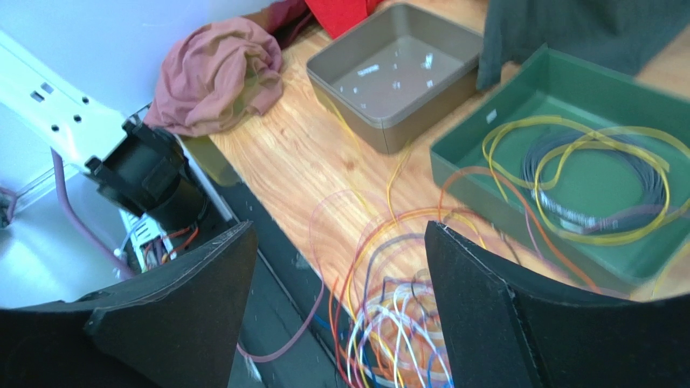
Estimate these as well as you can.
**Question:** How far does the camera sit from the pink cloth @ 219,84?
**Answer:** The depth is 53.2 cm.

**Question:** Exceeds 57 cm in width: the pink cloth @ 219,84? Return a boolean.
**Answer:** False

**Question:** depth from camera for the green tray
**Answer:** It's 39.3 cm away.

